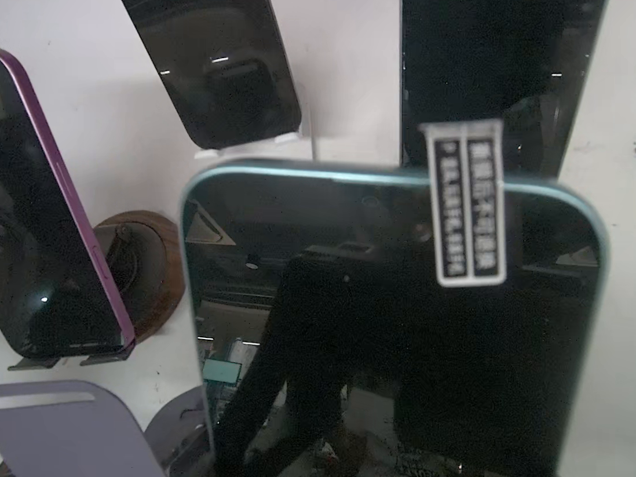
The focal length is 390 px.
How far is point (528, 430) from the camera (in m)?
0.071
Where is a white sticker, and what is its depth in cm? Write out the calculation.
Pixel: (471, 204)
Edge pixels: (462, 121), (472, 286)
Apparent size = sqrt((472 - 462)^2 + (286 - 121)^2) = 165 px
True size: about 2.4 cm
Distance from the camera = focal length * true size / apparent size = 390 * 2.4 / 165 = 5.7 cm
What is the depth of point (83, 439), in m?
0.139
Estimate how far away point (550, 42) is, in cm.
14.1
